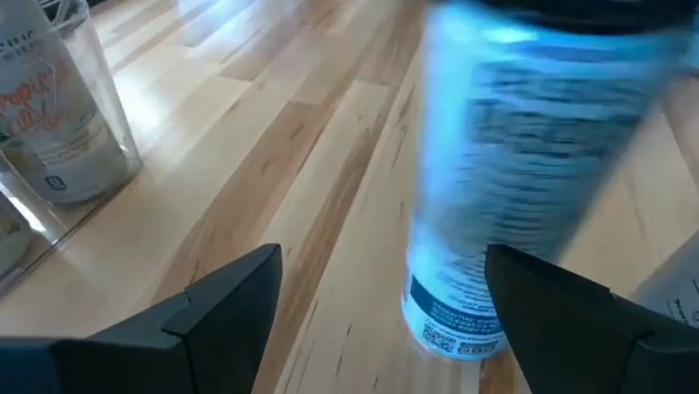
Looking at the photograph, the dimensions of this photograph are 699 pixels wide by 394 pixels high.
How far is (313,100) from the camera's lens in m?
0.330

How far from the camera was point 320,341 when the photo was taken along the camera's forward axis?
0.611ft

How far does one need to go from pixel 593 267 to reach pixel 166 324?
227 mm

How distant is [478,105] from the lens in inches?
3.33

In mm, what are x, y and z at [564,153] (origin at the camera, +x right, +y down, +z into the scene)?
(49, -10, 85)

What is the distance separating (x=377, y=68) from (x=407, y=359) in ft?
0.898

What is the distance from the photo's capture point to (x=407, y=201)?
0.249m

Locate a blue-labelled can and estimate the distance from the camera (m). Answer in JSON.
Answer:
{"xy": [505, 205], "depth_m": 0.099}

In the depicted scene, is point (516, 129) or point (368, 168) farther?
point (368, 168)

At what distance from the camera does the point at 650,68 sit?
7.2 centimetres

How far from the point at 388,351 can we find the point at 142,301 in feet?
0.429

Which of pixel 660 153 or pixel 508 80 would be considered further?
pixel 660 153

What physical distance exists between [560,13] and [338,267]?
0.169 m

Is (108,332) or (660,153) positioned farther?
(660,153)

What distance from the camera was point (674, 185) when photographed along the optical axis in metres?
0.256

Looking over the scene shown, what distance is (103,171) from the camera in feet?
0.797

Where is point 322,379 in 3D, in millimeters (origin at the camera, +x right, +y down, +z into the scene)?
(-12, 84, 174)

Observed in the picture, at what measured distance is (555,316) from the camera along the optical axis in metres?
0.076
